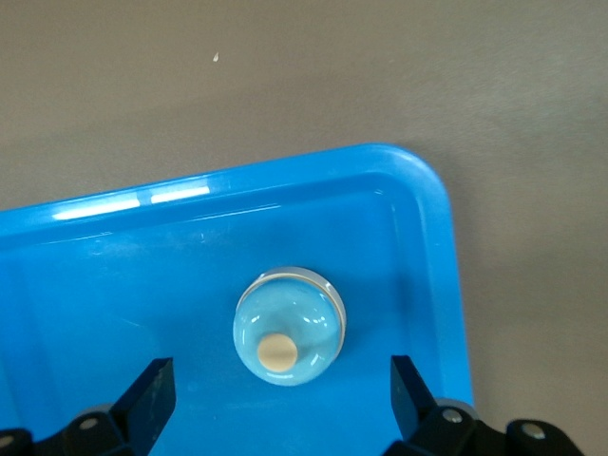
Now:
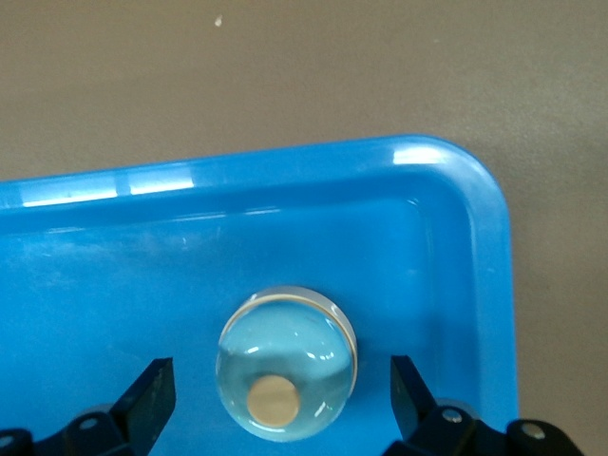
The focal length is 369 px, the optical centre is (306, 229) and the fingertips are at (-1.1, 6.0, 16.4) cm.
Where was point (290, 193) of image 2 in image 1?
[283, 193]
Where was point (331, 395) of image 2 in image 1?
[323, 349]
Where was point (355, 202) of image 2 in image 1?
[338, 196]
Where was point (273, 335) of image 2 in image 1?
[276, 305]
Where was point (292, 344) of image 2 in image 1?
[291, 311]
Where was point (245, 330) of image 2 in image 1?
[254, 302]
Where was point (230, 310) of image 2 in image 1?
[242, 287]
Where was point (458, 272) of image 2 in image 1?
[415, 246]
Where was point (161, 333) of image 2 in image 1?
[188, 309]
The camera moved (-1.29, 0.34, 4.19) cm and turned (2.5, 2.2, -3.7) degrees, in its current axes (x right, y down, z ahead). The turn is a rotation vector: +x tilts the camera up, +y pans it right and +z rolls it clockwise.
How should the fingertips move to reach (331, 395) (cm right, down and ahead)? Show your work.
In image 1: (323, 349)
Lens distortion: small
Without the rotation = (323, 349) rotated by (-2.5, -2.2, 3.7) degrees = (301, 367)
Parallax in x = 301 − 331 = -30 px
Pixels from centre = 301 − 306 = -5 px
Depth = (focal length × move right − pixels from centre × move ahead) / parallax = (369 × (-1.29) − (-5) × 4.19) / (-30) = (-476.01 − (-20.95)) / (-30) = -455.06 / (-30) = 15.2 cm
Right of the camera = (x − centre x) × depth / focal length = (331 − 306) × 15.2 / 369 = 1.0 cm
Down from the camera = (y − centre y) × depth / focal length = (395 − 229) × 15.2 / 369 = 6.8 cm
Offset = (right, down, depth) − fingertips = (1.0, 6.8, 15.2) − (-1.1, 6.0, 16.4) = (2.1, 0.8, -1.2) cm
Between the fingers? maybe
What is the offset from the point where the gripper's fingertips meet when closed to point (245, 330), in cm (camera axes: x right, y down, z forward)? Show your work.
In image 1: (254, 302)
Lens distortion: small
Without the rotation = (254, 302) rotated by (-2.5, -2.2, 3.7) degrees = (234, 315)
Parallax in y = 315 − 330 = -15 px
Pixels from centre = 315 − 229 = 86 px
Depth = (focal length × move down − pixels from centre × move ahead) / parallax = (369 × 0.34 − 86 × 4.19) / (-15) = (125.46 − 360.34) / (-15) = -234.88 / (-15) = 15.7 cm
Right of the camera = (x − centre x) × depth / focal length = (245 − 306) × 15.7 / 369 = -2.6 cm
Down from the camera = (y − centre y) × depth / focal length = (330 − 229) × 15.7 / 369 = 4.3 cm
Offset = (right, down, depth) − fingertips = (-2.6, 4.3, 15.7) − (-1.1, 6.0, 16.4) = (-1.5, -1.7, -0.7) cm
Between the fingers? maybe
